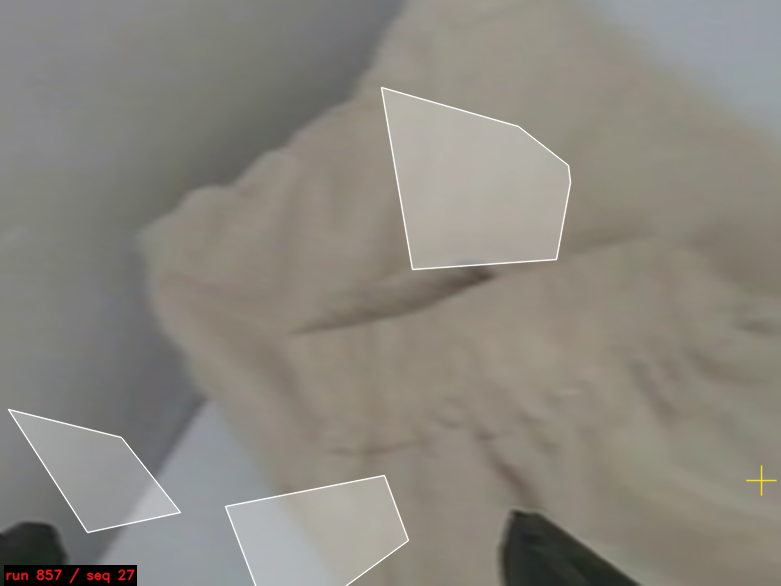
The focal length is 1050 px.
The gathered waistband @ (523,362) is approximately 2 inches in width.
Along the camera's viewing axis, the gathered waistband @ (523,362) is 12 inches out.
